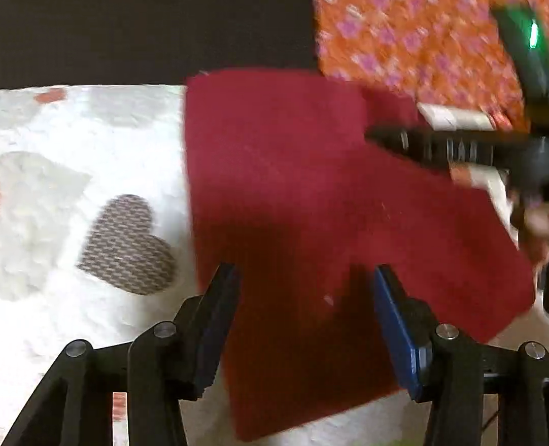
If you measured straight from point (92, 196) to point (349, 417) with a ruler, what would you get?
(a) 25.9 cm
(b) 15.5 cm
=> (a)
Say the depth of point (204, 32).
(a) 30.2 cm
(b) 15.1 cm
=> (a)
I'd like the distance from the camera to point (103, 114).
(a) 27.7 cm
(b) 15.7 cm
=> (a)
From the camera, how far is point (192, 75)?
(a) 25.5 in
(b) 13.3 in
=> (b)
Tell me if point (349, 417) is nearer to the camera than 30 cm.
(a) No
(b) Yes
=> (b)
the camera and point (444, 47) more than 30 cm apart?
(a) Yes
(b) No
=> (a)
